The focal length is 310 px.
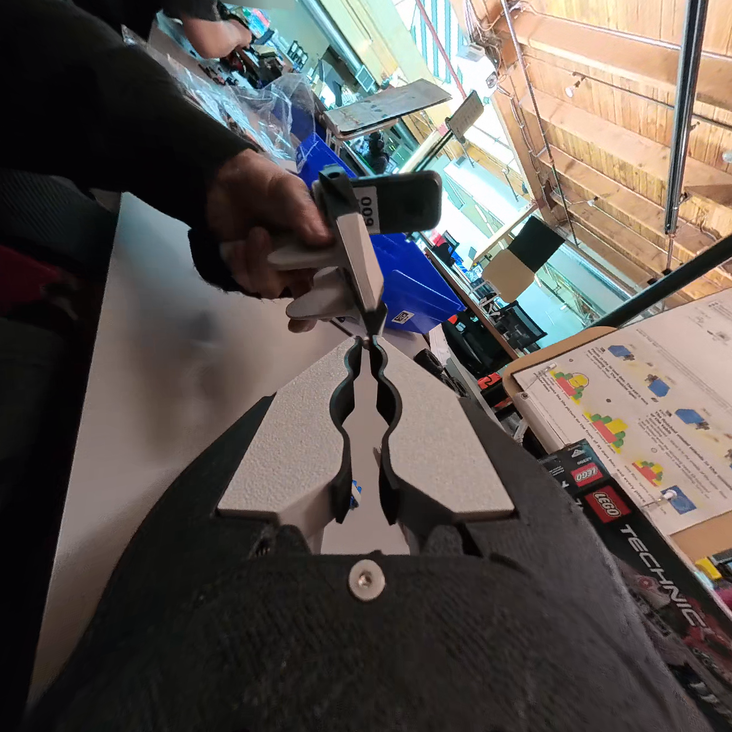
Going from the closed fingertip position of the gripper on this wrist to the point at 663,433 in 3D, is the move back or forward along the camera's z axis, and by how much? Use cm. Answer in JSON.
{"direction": "forward", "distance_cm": 30.0}

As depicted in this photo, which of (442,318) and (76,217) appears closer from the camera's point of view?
(76,217)

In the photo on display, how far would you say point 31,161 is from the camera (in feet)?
0.681

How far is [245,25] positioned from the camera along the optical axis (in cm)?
103.2

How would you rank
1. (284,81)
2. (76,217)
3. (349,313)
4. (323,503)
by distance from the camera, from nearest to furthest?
1. (323,503)
2. (349,313)
3. (76,217)
4. (284,81)

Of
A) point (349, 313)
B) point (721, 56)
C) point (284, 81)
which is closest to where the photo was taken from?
point (349, 313)

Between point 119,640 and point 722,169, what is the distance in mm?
5645

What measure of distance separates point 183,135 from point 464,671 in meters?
0.292

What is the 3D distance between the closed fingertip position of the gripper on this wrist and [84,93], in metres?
0.237

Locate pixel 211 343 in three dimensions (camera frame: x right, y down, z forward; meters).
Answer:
(-0.118, -0.017, 0.235)

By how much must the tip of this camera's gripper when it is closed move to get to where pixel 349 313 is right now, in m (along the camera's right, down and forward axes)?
(-0.010, -0.017, 0.034)

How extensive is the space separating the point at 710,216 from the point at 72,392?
20.719ft

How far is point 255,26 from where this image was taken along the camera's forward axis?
3.641 m

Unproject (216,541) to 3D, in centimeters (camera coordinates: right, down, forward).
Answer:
(-2.8, 3.3, 5.8)

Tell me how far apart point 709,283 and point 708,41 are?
12.546 ft

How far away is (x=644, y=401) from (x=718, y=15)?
4.196 m

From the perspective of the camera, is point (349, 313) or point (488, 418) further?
point (349, 313)

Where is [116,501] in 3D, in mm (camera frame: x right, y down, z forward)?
(-110, 60, 135)

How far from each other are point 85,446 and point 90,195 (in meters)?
0.249

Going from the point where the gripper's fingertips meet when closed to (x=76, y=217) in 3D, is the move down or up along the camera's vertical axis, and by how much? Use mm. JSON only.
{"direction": "up", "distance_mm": 104}

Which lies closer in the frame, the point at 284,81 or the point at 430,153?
the point at 284,81

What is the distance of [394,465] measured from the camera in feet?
0.241

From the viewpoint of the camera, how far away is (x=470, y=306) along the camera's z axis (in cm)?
200.0

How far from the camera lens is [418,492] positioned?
0.221 ft

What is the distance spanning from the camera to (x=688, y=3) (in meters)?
2.107

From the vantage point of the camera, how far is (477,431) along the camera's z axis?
0.270 ft

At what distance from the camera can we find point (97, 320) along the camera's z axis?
188 mm
